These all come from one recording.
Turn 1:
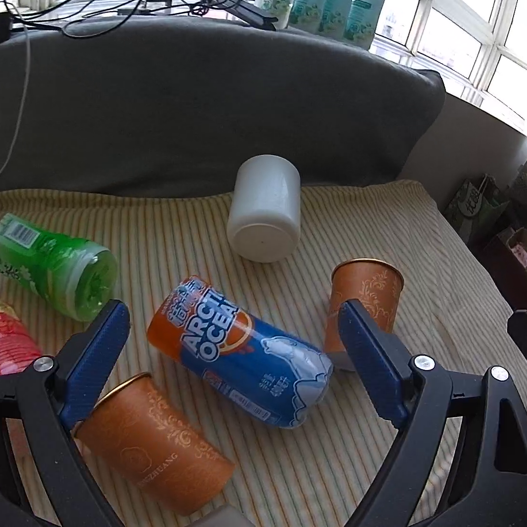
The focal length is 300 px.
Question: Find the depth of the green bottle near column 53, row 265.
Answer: That's 18.9 cm.

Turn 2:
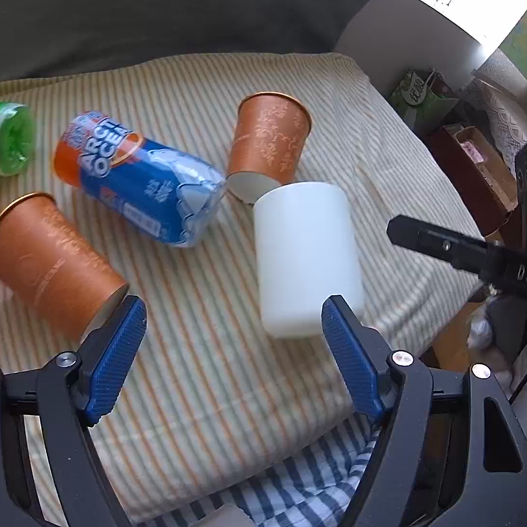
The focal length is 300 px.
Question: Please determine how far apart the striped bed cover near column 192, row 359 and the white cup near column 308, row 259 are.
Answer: Roughly 10.4 cm.

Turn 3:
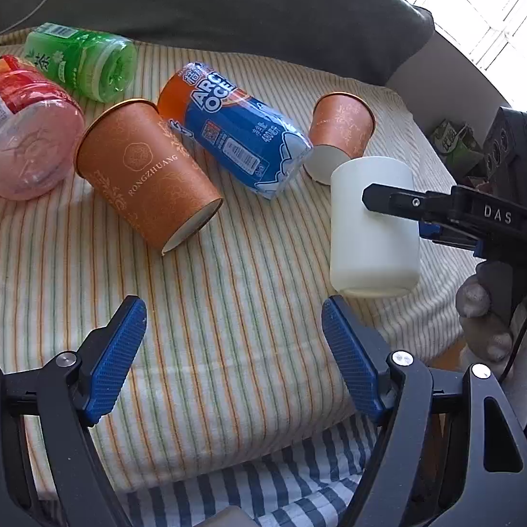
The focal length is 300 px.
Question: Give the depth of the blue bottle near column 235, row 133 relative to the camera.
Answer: 20.8 cm.

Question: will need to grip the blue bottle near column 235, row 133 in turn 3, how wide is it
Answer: Maybe 5.6 cm.

